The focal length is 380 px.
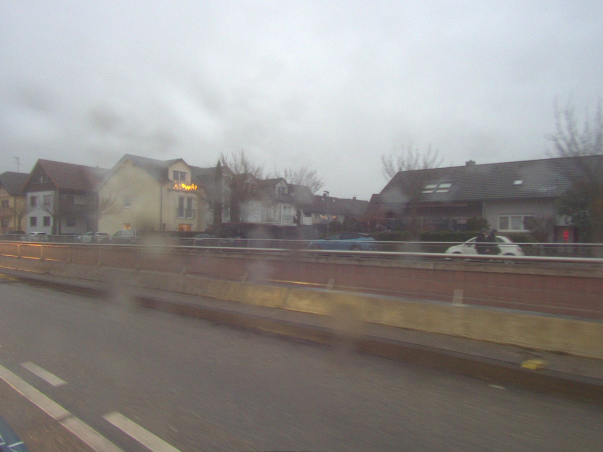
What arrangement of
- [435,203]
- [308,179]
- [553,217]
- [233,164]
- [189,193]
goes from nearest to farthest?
[308,179] → [553,217] → [435,203] → [233,164] → [189,193]

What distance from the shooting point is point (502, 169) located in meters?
34.8

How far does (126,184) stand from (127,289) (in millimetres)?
34025

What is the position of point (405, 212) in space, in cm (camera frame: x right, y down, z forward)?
(1009, -131, 3726)

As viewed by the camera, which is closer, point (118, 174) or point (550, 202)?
point (550, 202)

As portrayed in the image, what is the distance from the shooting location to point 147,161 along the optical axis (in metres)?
40.6

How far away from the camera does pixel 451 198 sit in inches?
1290

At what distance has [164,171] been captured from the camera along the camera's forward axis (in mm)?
38613

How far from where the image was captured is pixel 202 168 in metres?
38.4

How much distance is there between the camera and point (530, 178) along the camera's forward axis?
31.8 metres

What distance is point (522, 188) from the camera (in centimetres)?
3050

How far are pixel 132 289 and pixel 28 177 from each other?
62.9 metres

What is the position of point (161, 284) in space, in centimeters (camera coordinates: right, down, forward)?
(-333, 135, 878)

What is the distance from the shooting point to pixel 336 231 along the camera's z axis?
29.0 meters

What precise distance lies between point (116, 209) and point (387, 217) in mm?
28769

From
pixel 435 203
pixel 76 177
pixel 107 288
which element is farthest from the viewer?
pixel 76 177

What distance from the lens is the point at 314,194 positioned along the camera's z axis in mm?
19147

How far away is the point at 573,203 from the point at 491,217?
6391 millimetres

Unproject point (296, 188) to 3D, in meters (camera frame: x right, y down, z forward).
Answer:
(-0.23, -1.75, 17.93)

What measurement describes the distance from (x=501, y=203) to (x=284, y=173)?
20.9m

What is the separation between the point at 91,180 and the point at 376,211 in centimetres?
3904

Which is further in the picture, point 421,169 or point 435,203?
point 435,203

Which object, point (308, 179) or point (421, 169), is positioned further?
point (308, 179)
